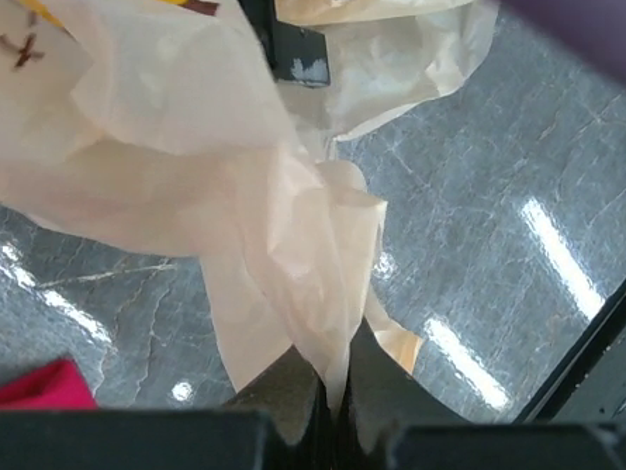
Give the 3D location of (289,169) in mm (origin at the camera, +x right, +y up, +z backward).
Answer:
(-5, 14, -117)

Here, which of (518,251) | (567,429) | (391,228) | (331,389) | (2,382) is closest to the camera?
(567,429)

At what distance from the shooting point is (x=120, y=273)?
291 millimetres

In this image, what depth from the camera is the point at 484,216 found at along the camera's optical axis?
38.3 cm

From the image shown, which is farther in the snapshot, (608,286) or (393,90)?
(608,286)

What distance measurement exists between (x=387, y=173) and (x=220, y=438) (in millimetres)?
320

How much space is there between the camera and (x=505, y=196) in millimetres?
388

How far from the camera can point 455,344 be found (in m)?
0.394

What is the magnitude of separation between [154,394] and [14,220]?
117 millimetres

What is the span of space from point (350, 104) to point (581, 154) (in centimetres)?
22.2

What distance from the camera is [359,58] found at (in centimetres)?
28.2

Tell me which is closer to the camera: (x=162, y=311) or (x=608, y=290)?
(x=162, y=311)

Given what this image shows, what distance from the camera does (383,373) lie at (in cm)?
9.3

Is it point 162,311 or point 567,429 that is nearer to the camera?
point 567,429

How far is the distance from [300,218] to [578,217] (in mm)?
375

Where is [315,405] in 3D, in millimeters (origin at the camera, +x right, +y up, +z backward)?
(0, -26, -83)

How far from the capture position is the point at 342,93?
28.6cm

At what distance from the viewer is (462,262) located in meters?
0.382

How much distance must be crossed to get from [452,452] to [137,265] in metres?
0.281

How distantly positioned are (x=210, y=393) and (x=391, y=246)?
143 mm

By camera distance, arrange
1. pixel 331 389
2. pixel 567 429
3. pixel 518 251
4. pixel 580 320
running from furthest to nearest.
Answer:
1. pixel 580 320
2. pixel 518 251
3. pixel 331 389
4. pixel 567 429

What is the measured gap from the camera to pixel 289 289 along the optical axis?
109 millimetres

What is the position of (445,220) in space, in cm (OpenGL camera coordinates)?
(9.0, 1.0, -37.0)
